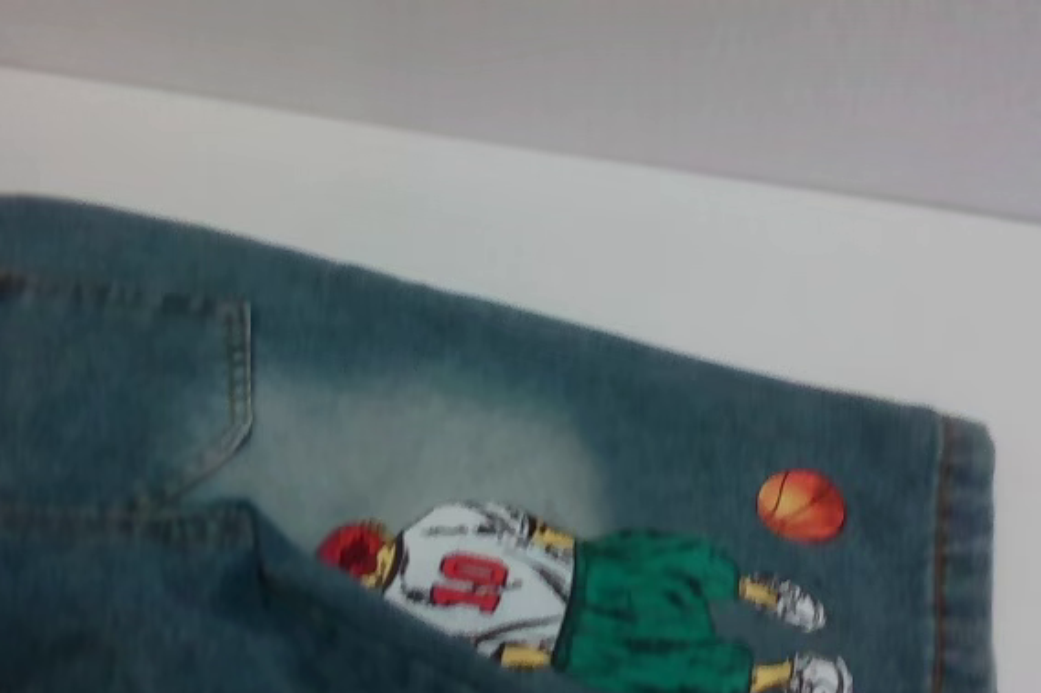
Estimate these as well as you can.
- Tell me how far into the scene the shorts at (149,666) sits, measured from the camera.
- In camera coordinates, the shorts at (149,666) has a depth of 30.5 cm.
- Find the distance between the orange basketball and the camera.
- From where the picture was taken, the orange basketball is about 35.2 cm away.
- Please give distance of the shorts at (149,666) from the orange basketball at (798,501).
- Taking depth into account, the shorts at (149,666) and the orange basketball at (798,501) are 20.2 cm apart.
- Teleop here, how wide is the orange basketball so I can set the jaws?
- The orange basketball is roughly 2.6 cm across.
